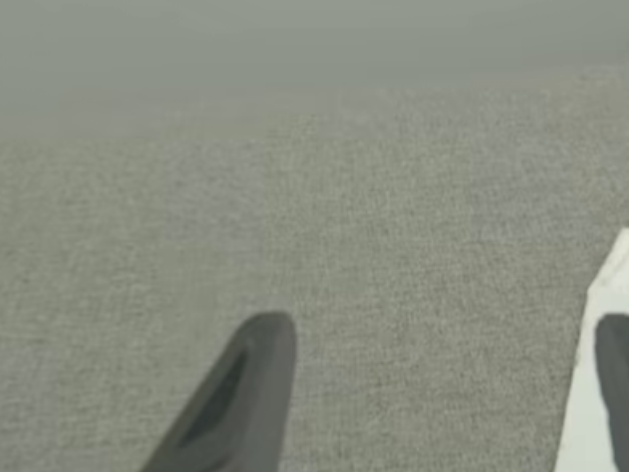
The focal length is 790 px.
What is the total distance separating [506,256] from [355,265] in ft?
0.147

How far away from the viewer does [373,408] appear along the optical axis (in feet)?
0.633

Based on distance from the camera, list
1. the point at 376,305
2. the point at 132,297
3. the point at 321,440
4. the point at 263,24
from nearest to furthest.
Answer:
1. the point at 321,440
2. the point at 376,305
3. the point at 132,297
4. the point at 263,24

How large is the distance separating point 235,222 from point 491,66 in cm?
40.9

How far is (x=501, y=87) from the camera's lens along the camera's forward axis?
323 mm

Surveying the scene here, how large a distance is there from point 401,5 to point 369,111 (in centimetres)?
29.1

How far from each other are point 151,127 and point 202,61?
302mm

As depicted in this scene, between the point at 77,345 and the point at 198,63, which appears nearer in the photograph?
the point at 77,345

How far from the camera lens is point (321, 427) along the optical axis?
0.192m

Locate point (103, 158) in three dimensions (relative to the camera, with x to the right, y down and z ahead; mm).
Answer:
(-77, -28, 317)

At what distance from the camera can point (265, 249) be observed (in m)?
0.250

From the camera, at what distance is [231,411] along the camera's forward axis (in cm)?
8.7

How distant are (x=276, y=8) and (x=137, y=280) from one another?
1.287 ft

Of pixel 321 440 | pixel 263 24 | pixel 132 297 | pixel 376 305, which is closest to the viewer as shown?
pixel 321 440

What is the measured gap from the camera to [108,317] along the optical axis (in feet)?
0.778

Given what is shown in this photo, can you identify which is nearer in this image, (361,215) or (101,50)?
(361,215)

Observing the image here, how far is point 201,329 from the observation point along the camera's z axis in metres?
0.226

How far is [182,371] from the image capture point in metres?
0.214

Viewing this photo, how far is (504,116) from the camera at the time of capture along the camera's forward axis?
0.984 feet

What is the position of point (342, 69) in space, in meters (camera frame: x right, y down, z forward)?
(0.024, -0.126, 0.623)

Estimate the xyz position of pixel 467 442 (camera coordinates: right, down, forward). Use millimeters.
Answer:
(36, 49, 180)

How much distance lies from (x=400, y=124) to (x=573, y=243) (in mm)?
102
